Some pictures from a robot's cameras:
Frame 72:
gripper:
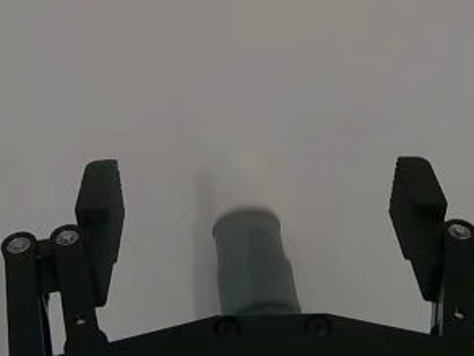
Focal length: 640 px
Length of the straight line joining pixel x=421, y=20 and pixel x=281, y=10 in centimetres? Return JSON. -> {"estimate_cm": 7.6}
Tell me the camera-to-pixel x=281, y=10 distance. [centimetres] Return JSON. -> {"estimate_cm": 34.7}
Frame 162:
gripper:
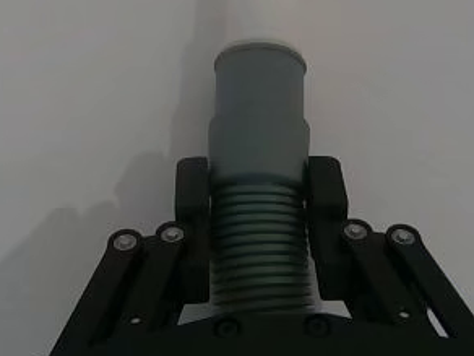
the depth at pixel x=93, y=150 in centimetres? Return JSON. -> {"estimate_cm": 15.6}
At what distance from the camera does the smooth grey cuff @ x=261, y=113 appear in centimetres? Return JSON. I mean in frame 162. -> {"estimate_cm": 16.4}
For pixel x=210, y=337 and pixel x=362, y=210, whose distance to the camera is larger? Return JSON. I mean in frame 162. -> {"estimate": "pixel x=362, y=210"}
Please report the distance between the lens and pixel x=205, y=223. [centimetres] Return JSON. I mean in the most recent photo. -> {"estimate_cm": 15.4}
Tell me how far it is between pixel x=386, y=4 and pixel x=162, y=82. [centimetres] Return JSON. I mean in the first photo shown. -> {"estimate_cm": 13.4}
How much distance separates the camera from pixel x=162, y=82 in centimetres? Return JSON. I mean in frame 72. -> {"estimate_cm": 31.8}
